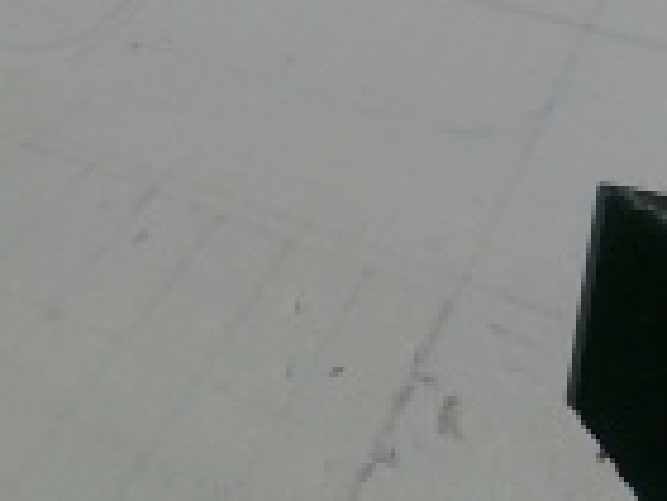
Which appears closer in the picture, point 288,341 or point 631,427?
point 631,427

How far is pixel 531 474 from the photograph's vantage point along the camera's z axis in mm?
216

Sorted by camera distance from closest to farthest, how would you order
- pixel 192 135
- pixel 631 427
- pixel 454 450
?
1. pixel 631 427
2. pixel 454 450
3. pixel 192 135

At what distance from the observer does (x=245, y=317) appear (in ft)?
0.777

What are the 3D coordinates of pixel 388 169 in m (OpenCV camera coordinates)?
(0.013, -0.021, 0.281)

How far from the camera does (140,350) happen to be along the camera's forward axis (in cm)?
22.6

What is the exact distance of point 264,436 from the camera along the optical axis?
0.214m

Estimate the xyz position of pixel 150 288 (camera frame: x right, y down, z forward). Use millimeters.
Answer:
(-43, 9, 239)

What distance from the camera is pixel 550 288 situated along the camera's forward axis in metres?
0.255

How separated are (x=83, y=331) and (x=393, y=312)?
0.070 metres

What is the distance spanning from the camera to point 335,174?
276mm

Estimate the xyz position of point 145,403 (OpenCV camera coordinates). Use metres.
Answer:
(-0.040, 0.032, 0.216)

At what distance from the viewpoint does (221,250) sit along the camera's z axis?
25.1cm

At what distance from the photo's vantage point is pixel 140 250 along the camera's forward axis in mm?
248

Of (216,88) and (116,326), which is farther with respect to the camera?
(216,88)

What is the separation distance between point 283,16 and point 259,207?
0.092 meters

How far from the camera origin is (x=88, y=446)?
0.676ft

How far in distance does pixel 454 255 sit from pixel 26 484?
11.6cm

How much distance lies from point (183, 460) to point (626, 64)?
0.192 m

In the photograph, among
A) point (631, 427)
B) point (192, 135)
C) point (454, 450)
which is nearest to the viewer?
point (631, 427)

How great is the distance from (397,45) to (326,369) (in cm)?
13.1

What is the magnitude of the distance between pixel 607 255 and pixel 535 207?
0.172 m
